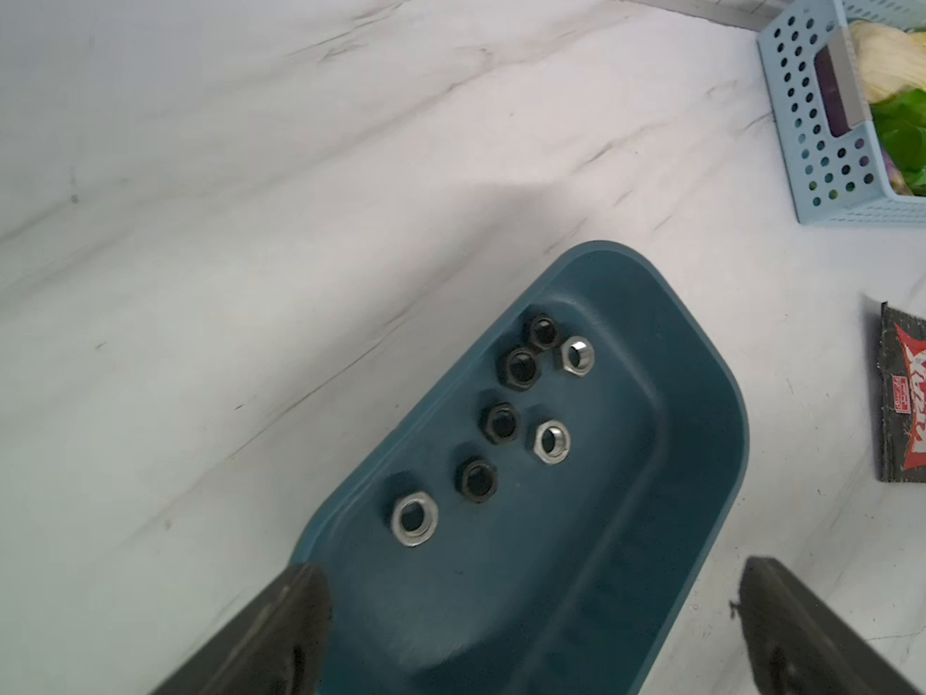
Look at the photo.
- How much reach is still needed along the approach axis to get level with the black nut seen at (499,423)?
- 15.9 centimeters
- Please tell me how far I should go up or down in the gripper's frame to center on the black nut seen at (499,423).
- down: 9.3 centimeters
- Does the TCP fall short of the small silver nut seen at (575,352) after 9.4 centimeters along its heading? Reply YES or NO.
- YES
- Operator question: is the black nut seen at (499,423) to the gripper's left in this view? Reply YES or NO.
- YES
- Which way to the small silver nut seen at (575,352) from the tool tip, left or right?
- right
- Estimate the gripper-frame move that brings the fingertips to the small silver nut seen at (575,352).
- right: 3.7 centimeters, then down: 7.6 centimeters, then forward: 20.5 centimeters
